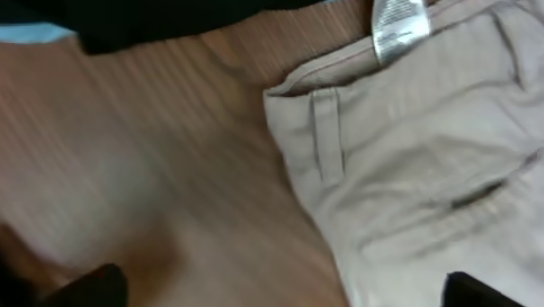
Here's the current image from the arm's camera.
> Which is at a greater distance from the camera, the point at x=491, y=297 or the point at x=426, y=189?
The point at x=426, y=189
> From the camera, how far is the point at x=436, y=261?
~243 mm
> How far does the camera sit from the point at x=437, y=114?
~230 mm
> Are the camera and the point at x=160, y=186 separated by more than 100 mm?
Yes
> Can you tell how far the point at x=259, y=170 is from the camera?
~238 mm
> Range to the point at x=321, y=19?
~223 mm
